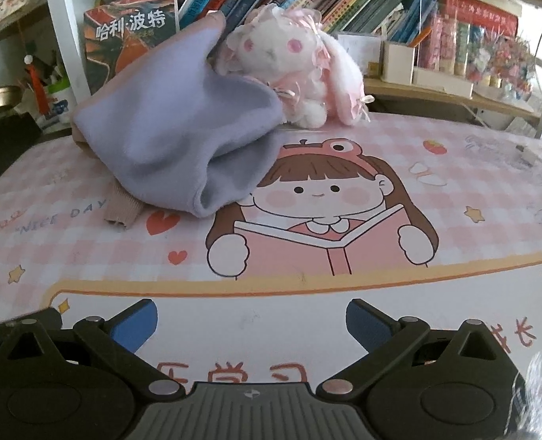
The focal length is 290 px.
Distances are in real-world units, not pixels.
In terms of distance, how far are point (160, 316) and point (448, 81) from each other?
0.56 meters

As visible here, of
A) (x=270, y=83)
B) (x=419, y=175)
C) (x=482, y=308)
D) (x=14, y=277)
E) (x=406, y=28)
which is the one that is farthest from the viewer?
(x=406, y=28)

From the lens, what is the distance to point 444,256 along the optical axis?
8.75 inches

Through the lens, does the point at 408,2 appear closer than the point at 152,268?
No

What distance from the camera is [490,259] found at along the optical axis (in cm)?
21.5

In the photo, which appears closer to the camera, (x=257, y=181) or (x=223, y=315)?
(x=223, y=315)

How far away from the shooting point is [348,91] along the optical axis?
35.3 centimetres

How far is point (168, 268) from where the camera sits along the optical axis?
0.23 m

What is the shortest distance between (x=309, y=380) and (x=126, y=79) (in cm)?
33.2

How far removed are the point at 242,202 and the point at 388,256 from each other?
14.3cm

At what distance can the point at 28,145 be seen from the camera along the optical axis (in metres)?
0.47

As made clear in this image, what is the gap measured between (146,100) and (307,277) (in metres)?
0.23

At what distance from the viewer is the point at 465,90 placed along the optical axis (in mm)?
416

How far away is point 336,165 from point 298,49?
0.16 m

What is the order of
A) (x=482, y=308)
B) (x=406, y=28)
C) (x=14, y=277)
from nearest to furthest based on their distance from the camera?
(x=482, y=308), (x=14, y=277), (x=406, y=28)

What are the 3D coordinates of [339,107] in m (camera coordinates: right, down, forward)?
(0.093, -0.149, 0.366)

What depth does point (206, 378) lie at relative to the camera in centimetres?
16.0

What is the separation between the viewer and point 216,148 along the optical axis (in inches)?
10.15

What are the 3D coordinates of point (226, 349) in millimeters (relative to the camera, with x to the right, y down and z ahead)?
(-28, 83, 175)

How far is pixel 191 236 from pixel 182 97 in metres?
0.16

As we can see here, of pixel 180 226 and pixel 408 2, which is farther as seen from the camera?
pixel 408 2

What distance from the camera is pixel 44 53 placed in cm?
55.2

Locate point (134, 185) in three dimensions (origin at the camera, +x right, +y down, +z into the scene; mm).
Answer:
(-129, -34, 258)
